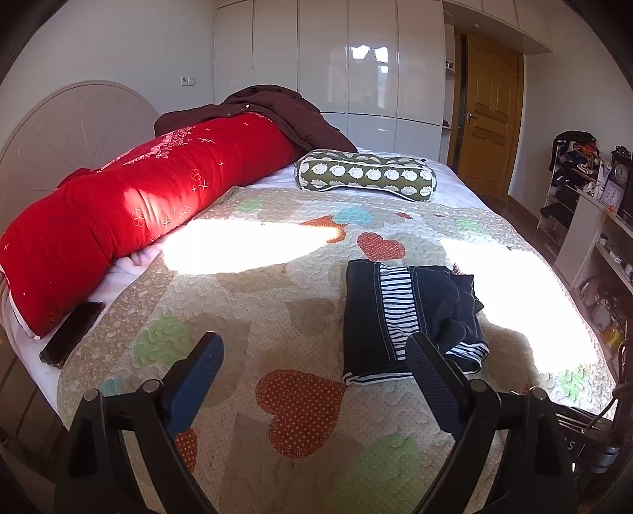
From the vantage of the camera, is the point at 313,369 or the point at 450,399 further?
the point at 313,369

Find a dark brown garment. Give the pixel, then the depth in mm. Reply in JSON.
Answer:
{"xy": [277, 111], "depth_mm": 757}

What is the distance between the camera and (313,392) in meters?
0.219

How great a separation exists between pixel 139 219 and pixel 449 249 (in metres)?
0.611

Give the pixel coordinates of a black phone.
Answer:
(73,334)

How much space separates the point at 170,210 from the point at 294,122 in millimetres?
585

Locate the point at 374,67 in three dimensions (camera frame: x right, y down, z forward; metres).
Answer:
(0.506, -1.676, 1.490)

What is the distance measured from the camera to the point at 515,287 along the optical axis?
324 millimetres

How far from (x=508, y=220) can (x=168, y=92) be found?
3324mm

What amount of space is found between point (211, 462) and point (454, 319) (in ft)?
0.919

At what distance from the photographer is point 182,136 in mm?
517

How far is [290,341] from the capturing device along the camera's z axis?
270 millimetres

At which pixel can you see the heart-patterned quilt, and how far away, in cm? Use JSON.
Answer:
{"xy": [277, 285], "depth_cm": 35.0}

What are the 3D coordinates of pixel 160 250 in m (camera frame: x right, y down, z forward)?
(-0.322, -0.033, 0.437)

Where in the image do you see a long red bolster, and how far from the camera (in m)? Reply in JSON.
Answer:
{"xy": [135, 206], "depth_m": 0.366}

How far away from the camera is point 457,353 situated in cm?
22.3

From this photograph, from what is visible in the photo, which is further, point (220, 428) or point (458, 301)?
point (458, 301)

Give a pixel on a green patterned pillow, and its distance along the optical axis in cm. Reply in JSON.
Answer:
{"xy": [366, 174], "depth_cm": 63.3}

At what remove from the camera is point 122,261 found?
378 millimetres

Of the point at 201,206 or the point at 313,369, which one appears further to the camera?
the point at 201,206

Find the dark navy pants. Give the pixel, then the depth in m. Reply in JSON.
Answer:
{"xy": [400, 312], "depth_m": 0.252}

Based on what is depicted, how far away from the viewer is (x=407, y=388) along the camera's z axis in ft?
0.703

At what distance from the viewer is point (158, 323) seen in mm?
279
